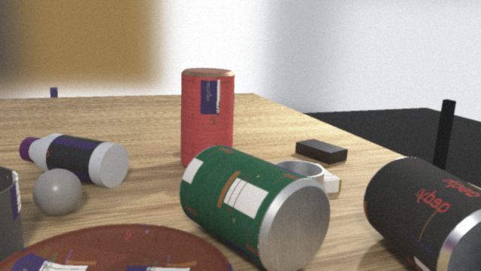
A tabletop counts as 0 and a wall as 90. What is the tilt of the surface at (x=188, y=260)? 19 degrees
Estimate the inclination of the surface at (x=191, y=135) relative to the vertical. 0 degrees
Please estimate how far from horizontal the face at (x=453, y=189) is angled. 13 degrees
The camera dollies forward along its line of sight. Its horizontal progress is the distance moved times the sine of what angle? 75 degrees
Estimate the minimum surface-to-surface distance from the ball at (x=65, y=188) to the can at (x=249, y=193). 100 mm
